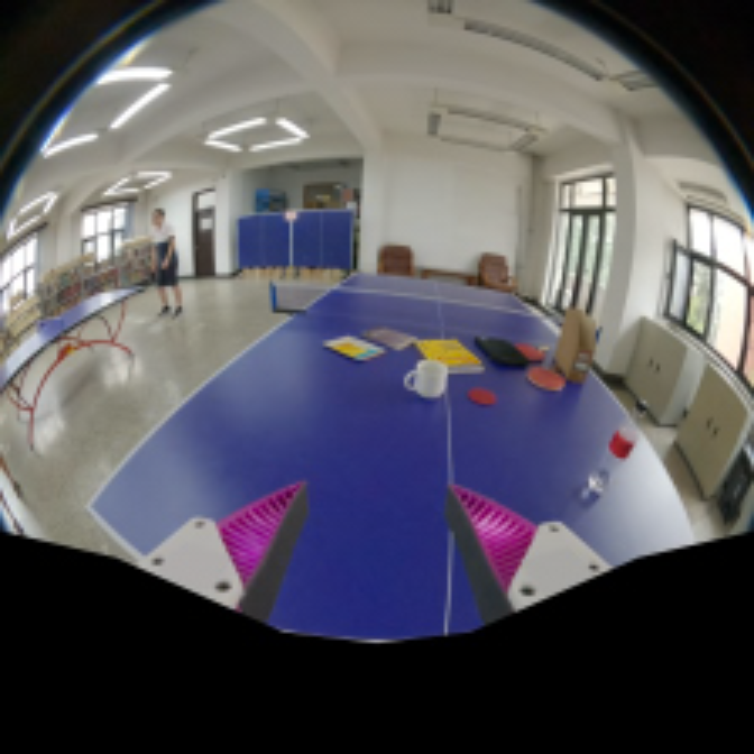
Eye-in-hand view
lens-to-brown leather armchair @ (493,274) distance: 591 centimetres
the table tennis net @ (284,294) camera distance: 159 centimetres
